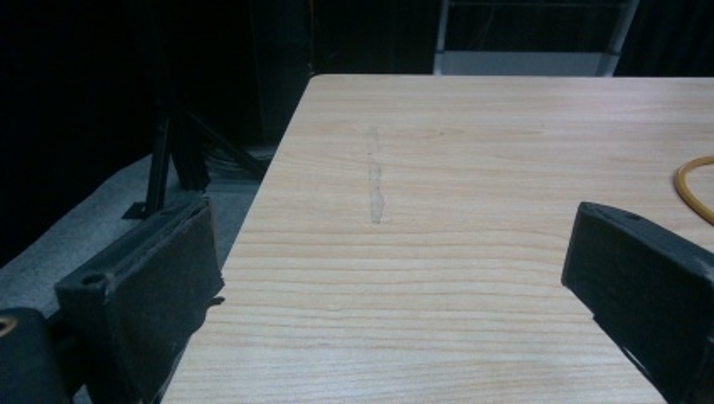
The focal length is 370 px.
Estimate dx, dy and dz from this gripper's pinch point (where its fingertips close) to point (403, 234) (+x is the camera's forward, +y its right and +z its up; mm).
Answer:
(100, 17, -11)

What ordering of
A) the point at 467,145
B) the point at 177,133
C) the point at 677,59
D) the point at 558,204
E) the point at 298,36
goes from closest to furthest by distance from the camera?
1. the point at 558,204
2. the point at 467,145
3. the point at 177,133
4. the point at 298,36
5. the point at 677,59

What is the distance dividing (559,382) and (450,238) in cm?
9.1

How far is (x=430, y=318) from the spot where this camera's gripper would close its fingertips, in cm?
7.1

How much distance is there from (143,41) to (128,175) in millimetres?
529

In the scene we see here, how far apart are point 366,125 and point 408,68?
1.372m

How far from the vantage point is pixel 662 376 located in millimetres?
68

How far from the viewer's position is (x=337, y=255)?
20.0cm

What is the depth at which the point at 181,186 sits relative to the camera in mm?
1314

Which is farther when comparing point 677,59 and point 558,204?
point 677,59

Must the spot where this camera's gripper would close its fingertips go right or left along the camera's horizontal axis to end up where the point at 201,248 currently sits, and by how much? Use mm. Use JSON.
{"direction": "left", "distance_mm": 45}

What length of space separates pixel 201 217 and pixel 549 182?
25.1 centimetres

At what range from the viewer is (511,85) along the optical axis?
1.533 feet

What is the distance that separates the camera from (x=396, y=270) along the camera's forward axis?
0.190 metres

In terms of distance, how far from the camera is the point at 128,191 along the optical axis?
1.306 metres

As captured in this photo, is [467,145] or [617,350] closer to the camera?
[617,350]

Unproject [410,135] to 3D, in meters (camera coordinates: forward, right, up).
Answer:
(0.334, 0.048, 0.061)

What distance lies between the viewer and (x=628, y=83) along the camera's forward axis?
47.6 centimetres

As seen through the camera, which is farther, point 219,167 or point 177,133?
point 219,167

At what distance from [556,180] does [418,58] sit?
1.483m

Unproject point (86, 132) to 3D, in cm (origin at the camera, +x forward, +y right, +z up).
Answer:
(108.6, -81.0, 21.1)

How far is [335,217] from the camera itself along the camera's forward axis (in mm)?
229

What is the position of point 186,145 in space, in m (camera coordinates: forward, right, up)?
(1.257, -0.590, 0.197)

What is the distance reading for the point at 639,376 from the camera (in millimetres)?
141

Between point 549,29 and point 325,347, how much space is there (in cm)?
210.3

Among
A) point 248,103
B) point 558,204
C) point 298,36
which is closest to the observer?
point 558,204

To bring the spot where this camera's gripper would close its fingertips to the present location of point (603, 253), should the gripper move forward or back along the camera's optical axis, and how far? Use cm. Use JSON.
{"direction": "back", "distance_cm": 3.2}
